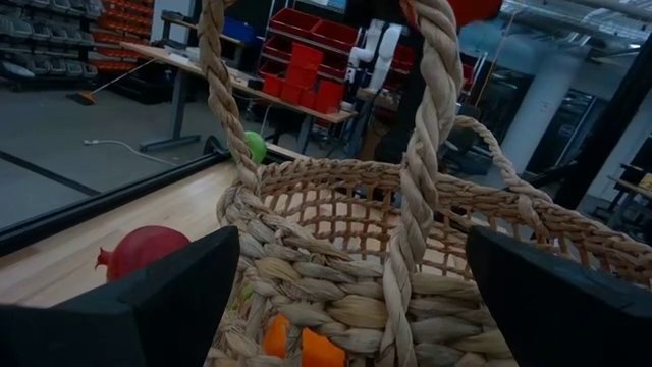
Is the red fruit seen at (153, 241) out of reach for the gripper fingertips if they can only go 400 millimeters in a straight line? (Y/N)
N.
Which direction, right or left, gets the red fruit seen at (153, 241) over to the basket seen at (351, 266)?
right
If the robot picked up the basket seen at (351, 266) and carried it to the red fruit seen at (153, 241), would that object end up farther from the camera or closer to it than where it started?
farther
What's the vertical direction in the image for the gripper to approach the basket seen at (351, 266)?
down
